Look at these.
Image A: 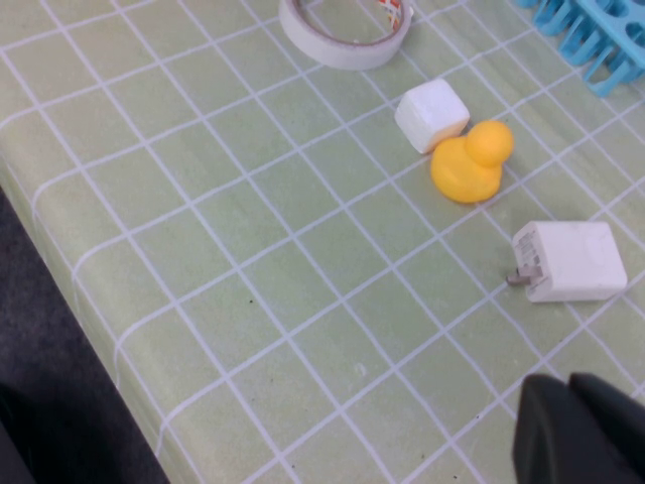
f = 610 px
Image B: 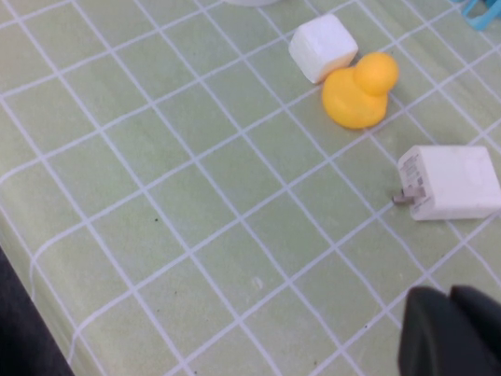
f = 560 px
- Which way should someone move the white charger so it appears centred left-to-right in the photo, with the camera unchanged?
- Left.
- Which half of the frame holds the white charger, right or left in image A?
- Right.
